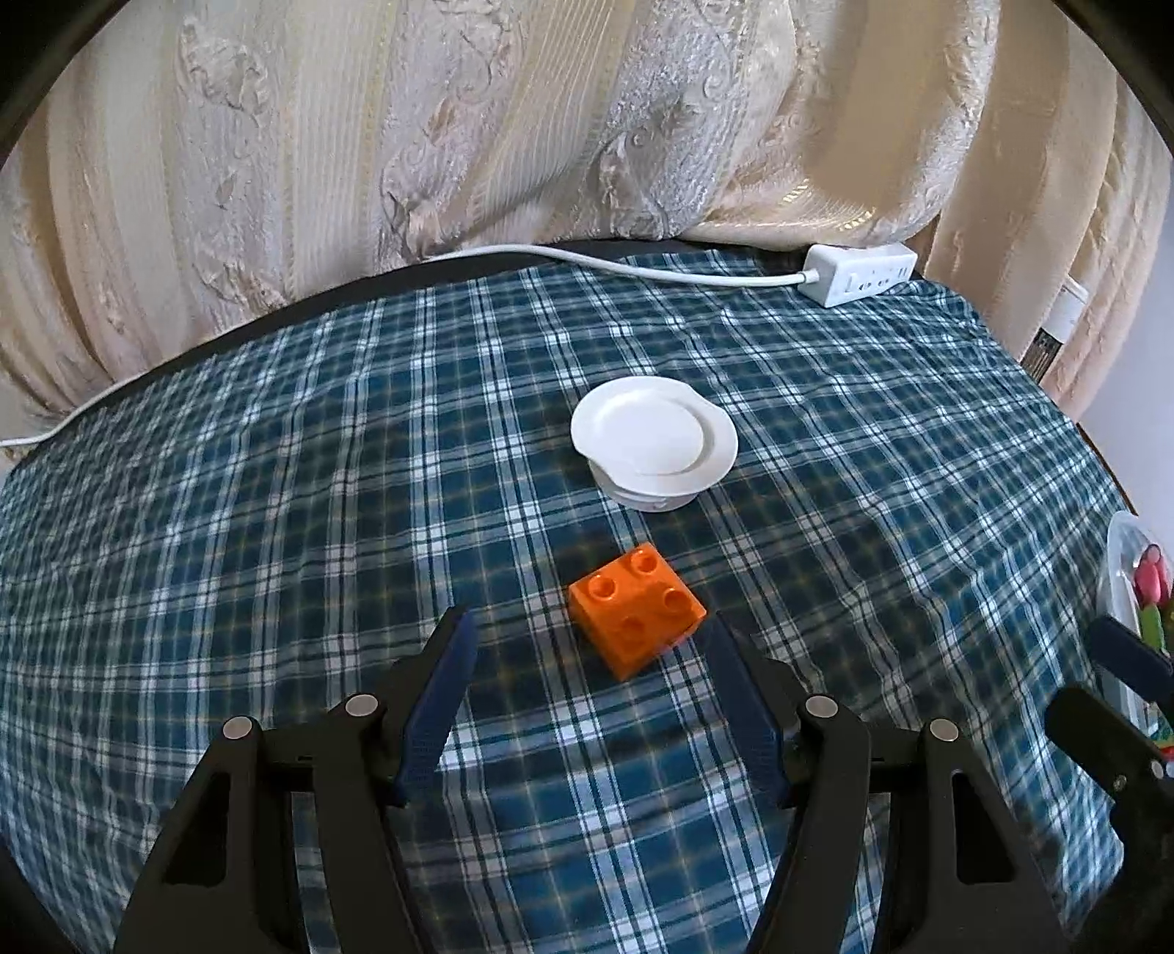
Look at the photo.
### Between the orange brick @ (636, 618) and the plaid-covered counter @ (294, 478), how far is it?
around 17.0cm

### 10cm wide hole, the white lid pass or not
yes

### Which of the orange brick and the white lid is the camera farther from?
the white lid

